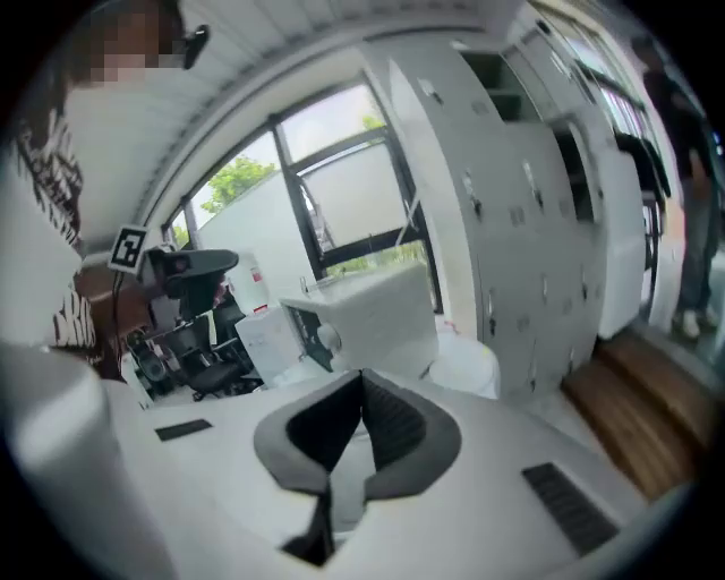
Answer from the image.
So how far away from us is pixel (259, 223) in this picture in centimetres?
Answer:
147.2 centimeters
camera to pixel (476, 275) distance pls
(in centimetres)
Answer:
58.3 centimeters
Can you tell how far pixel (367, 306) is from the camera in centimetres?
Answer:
27.7 centimeters
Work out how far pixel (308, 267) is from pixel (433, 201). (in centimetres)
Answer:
112.2 centimeters
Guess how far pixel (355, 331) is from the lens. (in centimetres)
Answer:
26.3 centimeters
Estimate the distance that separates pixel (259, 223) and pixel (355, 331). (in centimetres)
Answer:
170.2 centimeters
